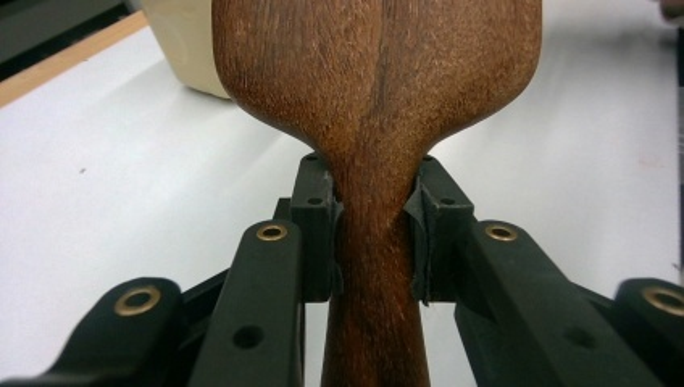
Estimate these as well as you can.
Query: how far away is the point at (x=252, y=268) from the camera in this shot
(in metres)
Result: It's 0.066 m away.
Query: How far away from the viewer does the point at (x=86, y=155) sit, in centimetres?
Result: Depth: 26.3 cm.
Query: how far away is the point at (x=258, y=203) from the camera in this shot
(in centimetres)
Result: The point at (x=258, y=203) sits about 22.0 cm away.
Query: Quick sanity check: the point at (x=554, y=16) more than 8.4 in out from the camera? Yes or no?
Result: Yes.
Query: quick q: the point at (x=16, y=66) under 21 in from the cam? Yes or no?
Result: No.
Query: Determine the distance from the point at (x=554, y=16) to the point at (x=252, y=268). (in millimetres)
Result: Roughly 403 mm.
